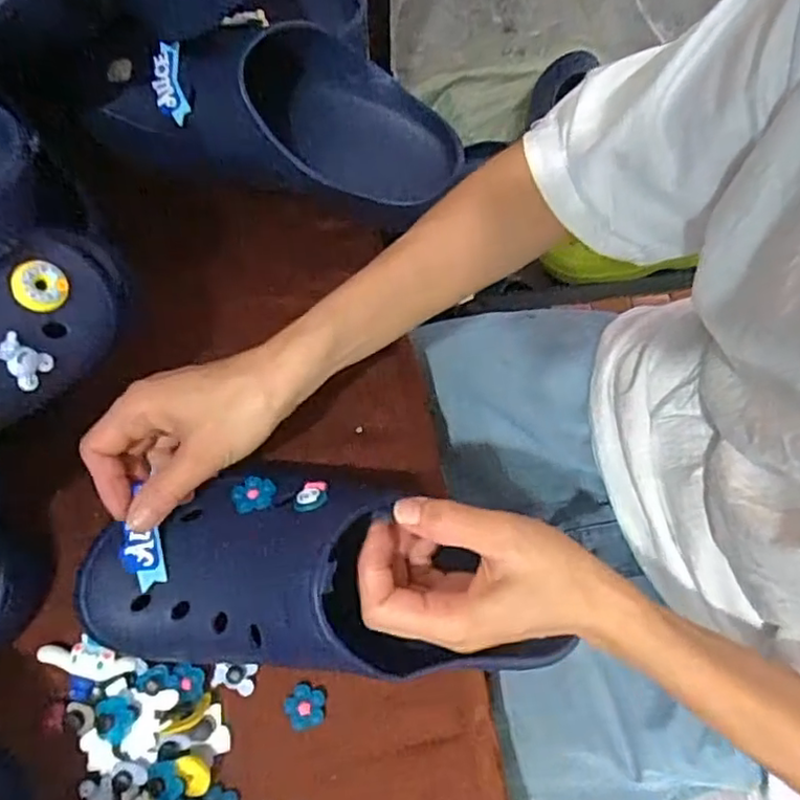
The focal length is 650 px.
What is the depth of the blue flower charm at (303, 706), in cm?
39.0
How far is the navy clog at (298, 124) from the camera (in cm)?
45.9
